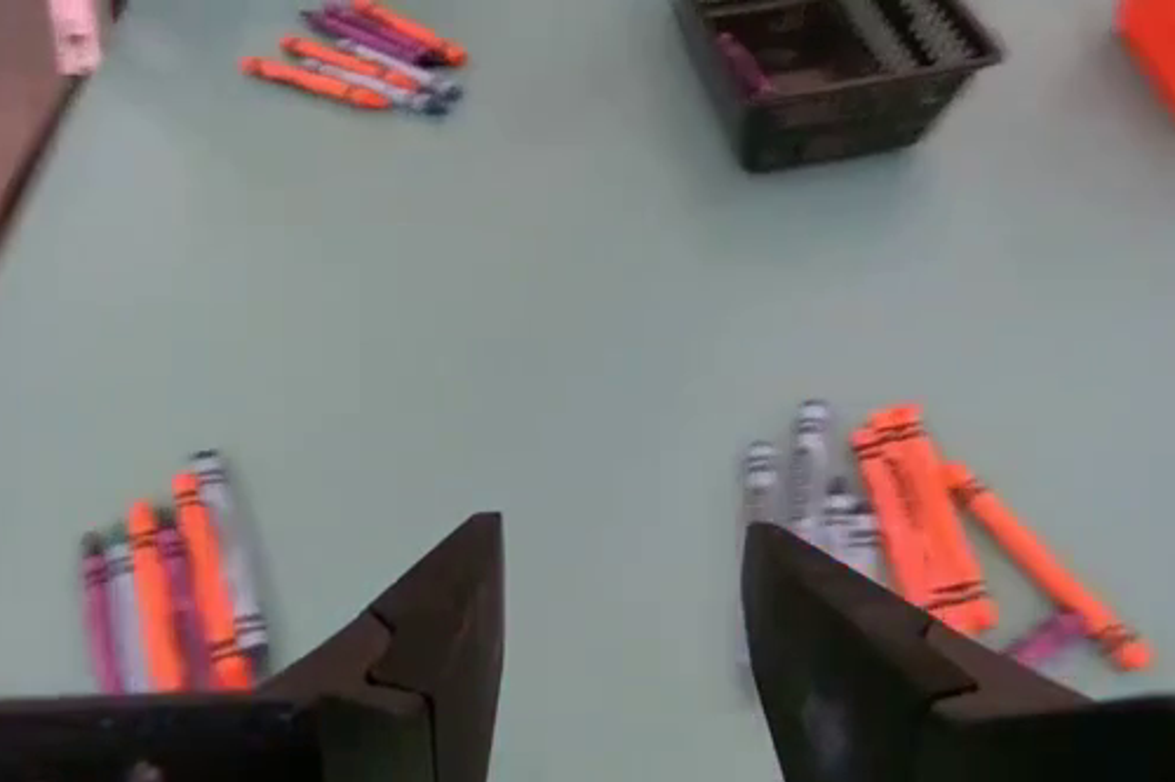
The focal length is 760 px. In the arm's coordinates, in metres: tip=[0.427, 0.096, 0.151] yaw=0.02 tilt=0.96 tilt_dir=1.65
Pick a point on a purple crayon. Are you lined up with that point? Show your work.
Purple crayon: at (1056, 632)
Going straight down, the gripper lands at: (636, 758)
Error right in the picture ≈ 0.136 m
Error up in the picture ≈ 0.034 m
Picture right, in the arm's axes = (cos(yaw), sin(yaw)) = (cos(0.02), sin(0.02)) = (1.000, 0.020)
Picture up, in the arm's axes = (-sin(yaw), cos(yaw)) = (-0.020, 1.000)
Move = error right × picture right + error up × picture up = 0.136 × (1.000, 0.020) + 0.034 × (-0.020, 1.000) = (0.135, 0.037) m
Target = tip + move = (0.427, 0.096) + (0.135, 0.037) = (0.562, 0.133) m
Length of the move = √(0.135² + 0.037²) = 0.140 m
Lined up (within 0.02 m)? 0.140 ≥ 0.02, so no
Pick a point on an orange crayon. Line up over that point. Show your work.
Orange crayon: at (1124, 646)
Going straight down, the gripper lands at: (636, 758)
Error right in the picture ≈ 0.156 m
Error up in the picture ≈ 0.029 m
Picture right, in the arm's axes = (cos(yaw), sin(yaw)) = (cos(0.02), sin(0.02)) = (1.000, 0.020)
Picture up, in the arm's axes = (-sin(yaw), cos(yaw)) = (-0.020, 1.000)
Move = error right × picture right + error up × picture up = 0.156 × (1.000, 0.020) + 0.029 × (-0.020, 1.000) = (0.155, 0.032) m
Target = tip + move = (0.427, 0.096) + (0.155, 0.032) = (0.582, 0.128) m
Length of the move = √(0.155² + 0.032²) = 0.158 m
Lined up before the move (within 0.02 m)? 0.158 ≥ 0.02, so no
